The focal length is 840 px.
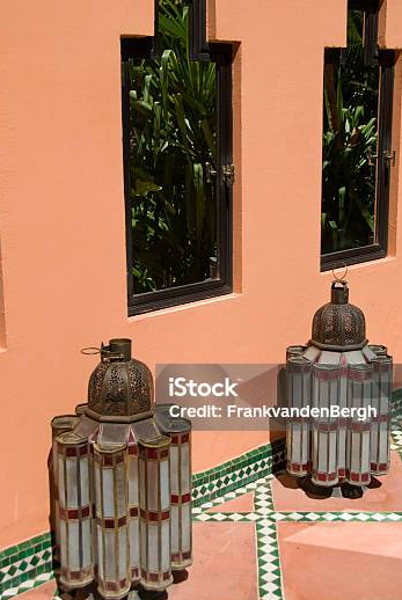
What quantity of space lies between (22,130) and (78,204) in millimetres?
419

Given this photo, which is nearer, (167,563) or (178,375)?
(167,563)

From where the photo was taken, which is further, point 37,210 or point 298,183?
point 298,183

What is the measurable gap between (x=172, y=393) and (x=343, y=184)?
2292 mm

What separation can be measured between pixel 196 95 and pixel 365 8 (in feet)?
4.07

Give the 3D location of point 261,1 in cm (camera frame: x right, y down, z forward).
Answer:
(31, -153, 426)

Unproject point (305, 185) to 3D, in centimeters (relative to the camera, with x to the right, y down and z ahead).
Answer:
(60, -65, 475)

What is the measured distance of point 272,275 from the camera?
4.64 m

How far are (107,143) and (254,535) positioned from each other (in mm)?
2045

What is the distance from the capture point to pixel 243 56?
423cm

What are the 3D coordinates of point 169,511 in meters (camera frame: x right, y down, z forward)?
(-0.13, 0.89, 3.54)

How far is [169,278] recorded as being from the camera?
16.2ft

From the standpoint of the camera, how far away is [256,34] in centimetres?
427

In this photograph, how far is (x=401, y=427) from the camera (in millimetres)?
5589

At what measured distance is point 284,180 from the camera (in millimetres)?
4614

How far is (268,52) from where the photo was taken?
172 inches

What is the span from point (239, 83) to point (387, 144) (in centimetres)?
154

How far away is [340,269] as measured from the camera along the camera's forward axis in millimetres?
5095

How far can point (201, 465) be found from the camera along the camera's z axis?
14.7 ft

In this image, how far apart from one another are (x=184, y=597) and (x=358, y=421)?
53.1 inches

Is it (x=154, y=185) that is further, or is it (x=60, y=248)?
(x=154, y=185)
